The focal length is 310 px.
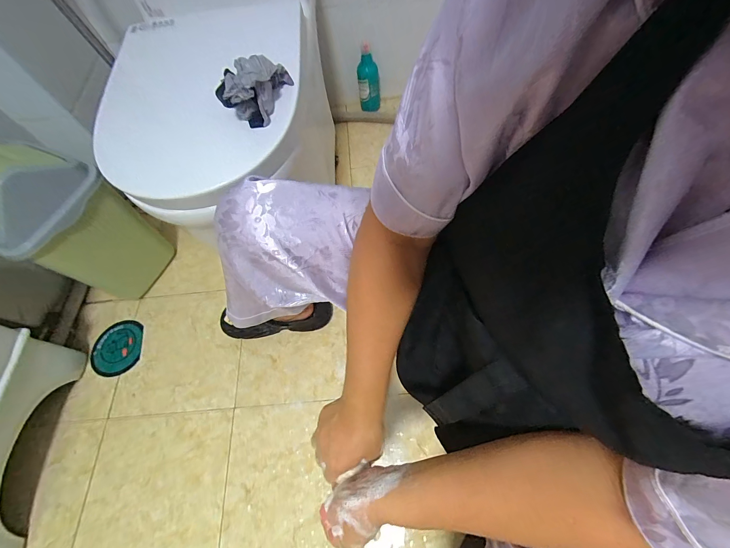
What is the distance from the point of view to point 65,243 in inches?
25.75

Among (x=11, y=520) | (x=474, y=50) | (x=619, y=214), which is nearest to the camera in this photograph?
(x=619, y=214)

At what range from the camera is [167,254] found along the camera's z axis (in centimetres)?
89.6

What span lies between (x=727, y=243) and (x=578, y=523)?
0.725ft

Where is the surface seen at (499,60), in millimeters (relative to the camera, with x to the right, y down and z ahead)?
(68, -109, 159)

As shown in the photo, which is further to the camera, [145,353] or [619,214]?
[145,353]

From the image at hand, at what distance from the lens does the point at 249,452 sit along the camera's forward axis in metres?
0.688

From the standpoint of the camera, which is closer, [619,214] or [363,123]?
[619,214]

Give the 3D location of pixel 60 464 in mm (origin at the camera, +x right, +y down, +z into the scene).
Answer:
(-689, 428, 703)

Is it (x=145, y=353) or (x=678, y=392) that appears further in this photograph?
(x=145, y=353)

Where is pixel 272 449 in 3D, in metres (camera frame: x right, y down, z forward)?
(-0.205, 0.385, 0.685)

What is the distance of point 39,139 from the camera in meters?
0.770

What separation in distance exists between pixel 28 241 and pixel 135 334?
32.1cm

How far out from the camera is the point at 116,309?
0.893m

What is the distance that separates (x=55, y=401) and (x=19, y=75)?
73.8 cm

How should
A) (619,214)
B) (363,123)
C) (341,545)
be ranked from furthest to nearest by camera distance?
(363,123)
(341,545)
(619,214)

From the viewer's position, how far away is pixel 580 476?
236 millimetres

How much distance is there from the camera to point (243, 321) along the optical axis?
0.611 meters

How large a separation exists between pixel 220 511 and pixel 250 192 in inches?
26.48

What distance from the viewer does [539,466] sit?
253 mm

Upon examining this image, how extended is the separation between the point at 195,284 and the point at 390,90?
966 millimetres

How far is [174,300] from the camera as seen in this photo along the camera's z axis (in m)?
0.876

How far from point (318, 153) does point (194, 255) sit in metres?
0.532
